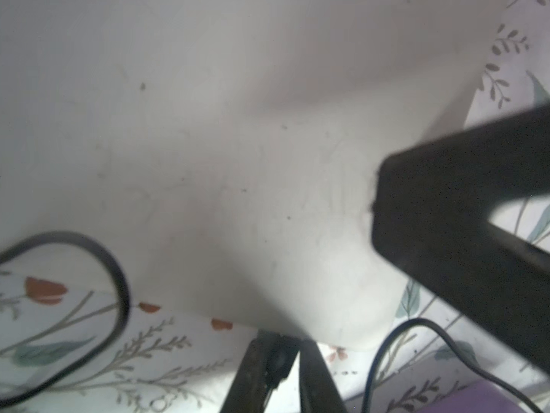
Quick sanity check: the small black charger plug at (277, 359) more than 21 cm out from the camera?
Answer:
Nope
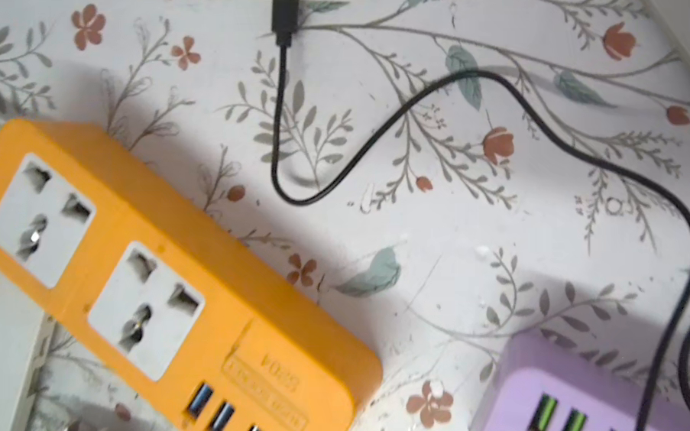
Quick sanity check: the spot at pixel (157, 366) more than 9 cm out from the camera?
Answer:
Yep
